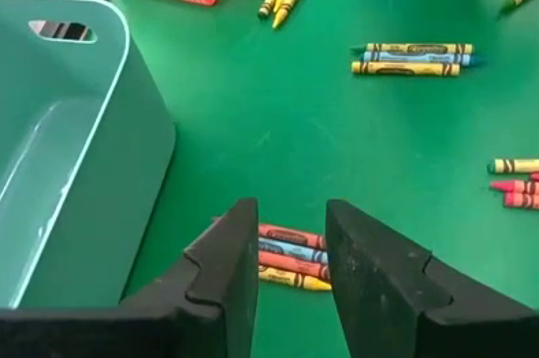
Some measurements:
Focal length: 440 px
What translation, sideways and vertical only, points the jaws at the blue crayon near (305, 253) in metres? 0.025 m to the right, then 0.117 m down
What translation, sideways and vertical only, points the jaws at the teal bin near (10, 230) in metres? 0.213 m to the left, then 0.140 m down
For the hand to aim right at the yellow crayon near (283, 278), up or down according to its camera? down
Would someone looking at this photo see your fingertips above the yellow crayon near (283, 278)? yes
